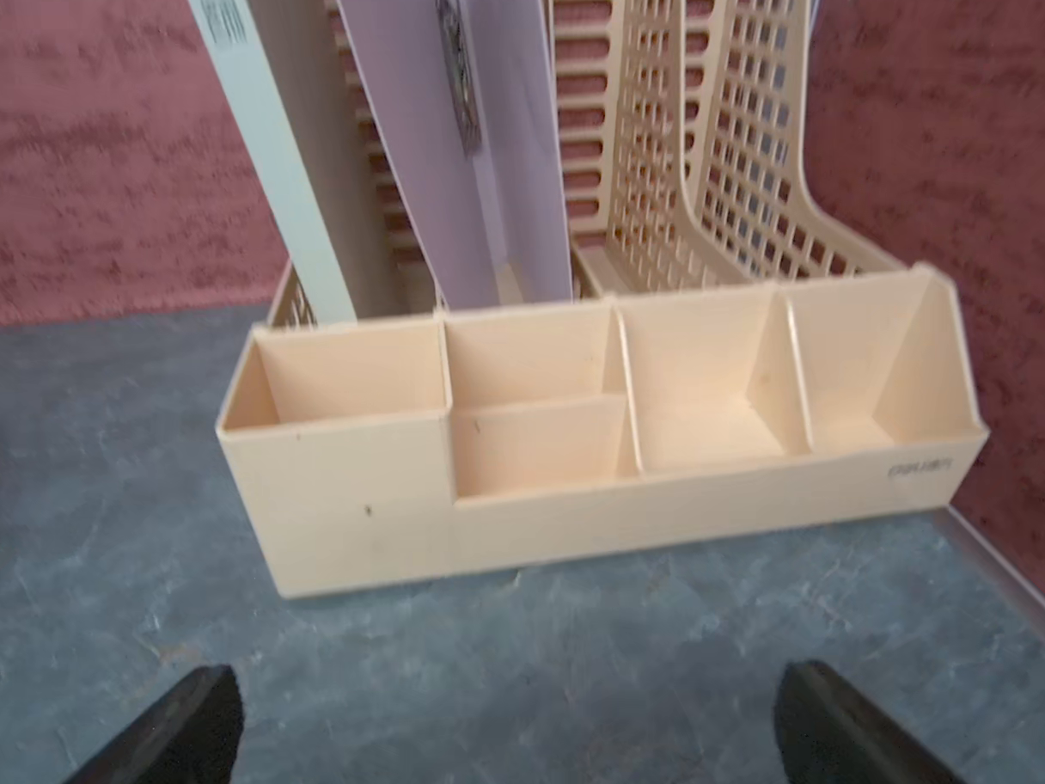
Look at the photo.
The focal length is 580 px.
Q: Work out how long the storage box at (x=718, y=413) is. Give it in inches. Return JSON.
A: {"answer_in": 12.9}
